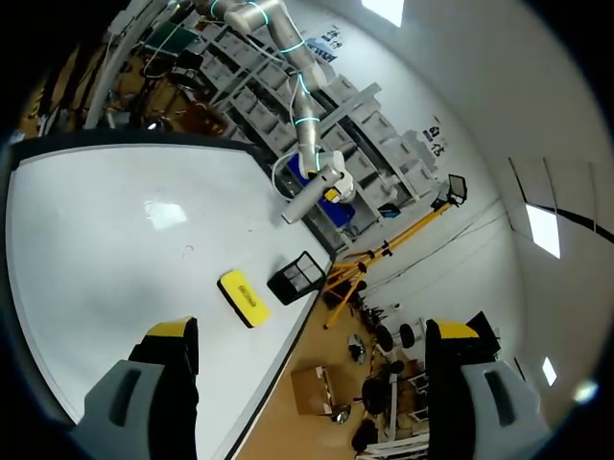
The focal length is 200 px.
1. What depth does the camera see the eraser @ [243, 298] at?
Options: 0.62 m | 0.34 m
0.34 m
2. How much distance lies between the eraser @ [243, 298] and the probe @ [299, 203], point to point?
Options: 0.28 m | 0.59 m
0.28 m
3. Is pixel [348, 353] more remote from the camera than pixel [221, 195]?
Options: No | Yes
Yes
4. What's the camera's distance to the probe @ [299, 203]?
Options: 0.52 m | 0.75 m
0.52 m
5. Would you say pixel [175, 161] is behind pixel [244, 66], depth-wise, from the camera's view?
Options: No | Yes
No
